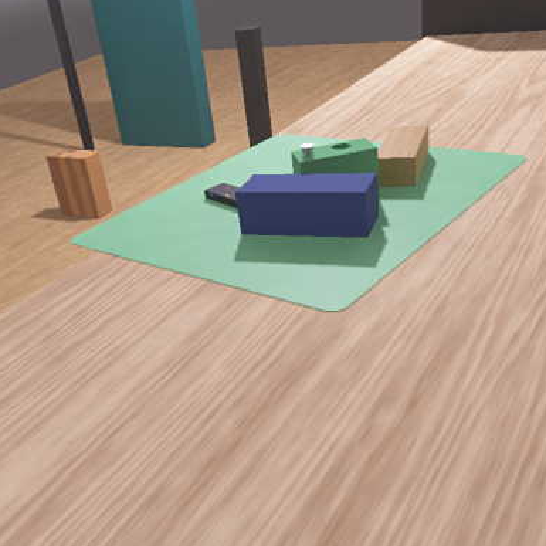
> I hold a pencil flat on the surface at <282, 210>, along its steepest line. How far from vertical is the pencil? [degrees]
0 deg
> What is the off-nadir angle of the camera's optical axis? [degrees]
64 deg
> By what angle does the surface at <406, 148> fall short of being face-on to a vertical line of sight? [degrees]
0 deg
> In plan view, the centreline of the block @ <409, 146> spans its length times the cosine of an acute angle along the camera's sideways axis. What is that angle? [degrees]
73 deg
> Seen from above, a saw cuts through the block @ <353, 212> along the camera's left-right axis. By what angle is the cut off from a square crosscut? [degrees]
68 deg
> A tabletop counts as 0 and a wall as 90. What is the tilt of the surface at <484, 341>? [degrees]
0 deg
